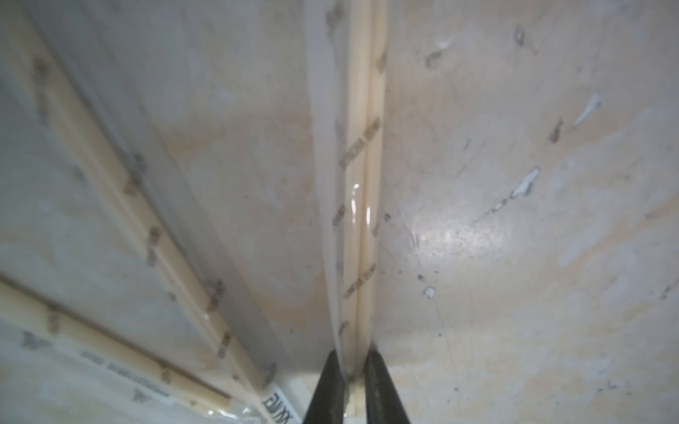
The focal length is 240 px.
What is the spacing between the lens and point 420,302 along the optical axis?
7.8 centimetres

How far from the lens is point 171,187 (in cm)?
6.2

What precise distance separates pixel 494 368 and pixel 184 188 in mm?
123

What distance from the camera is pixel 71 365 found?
0.081 metres

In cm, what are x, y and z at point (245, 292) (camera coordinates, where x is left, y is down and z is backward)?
(2.9, 2.4, -7.3)

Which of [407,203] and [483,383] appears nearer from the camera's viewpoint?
[407,203]

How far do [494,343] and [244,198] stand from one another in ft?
0.326

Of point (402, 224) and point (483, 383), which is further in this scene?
point (483, 383)

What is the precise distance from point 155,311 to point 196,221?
34mm

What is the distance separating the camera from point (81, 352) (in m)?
0.079

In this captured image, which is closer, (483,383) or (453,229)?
(453,229)

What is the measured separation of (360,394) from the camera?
0.291 feet

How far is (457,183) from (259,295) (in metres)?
0.066

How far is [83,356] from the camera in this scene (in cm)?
8.0

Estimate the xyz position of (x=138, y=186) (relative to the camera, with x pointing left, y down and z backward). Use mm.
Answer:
(51, -6, -63)

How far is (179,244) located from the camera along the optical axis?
68mm

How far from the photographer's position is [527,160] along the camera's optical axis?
63 millimetres

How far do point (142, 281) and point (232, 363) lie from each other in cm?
3.9

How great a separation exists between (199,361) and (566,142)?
130mm

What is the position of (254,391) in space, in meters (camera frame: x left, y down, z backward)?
(0.031, 0.062, -0.086)

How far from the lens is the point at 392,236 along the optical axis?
0.070 metres
